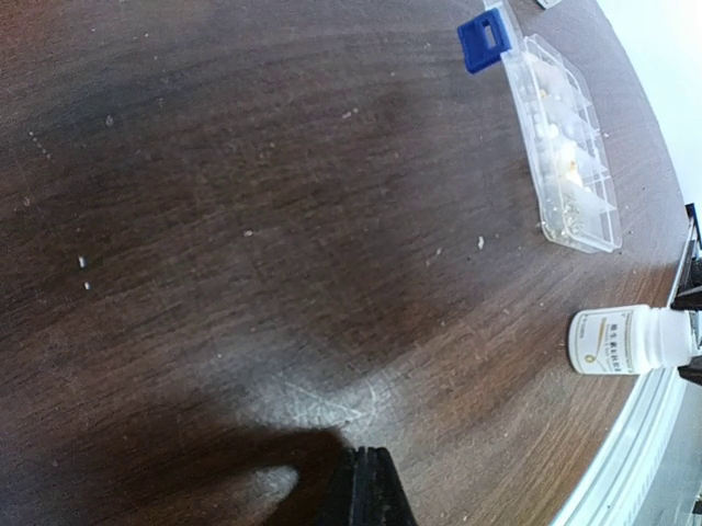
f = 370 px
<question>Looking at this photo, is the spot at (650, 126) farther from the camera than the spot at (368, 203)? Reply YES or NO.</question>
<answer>YES</answer>
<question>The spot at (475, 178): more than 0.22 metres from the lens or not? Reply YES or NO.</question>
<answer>NO</answer>
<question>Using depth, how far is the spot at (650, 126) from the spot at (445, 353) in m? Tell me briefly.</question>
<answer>I'd say 0.536 metres.</answer>
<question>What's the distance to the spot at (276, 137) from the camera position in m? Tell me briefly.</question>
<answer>Estimated at 0.102 metres.</answer>
